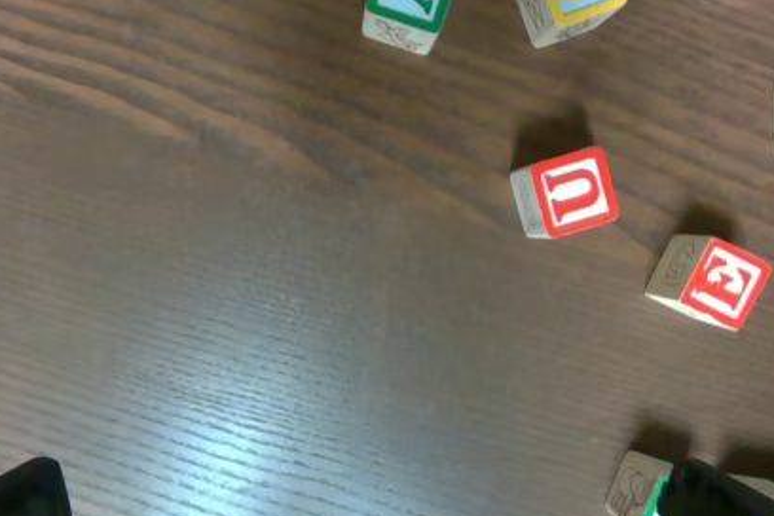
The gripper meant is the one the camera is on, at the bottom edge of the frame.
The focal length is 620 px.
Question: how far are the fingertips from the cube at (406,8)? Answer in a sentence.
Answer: The fingertips are 19 centimetres from the cube at (406,8).

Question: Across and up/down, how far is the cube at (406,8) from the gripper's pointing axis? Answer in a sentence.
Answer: In the tool frame, pointing the fingers straight at the cube at (406,8) calls for a shift of 2 centimetres right and 6 centimetres up.

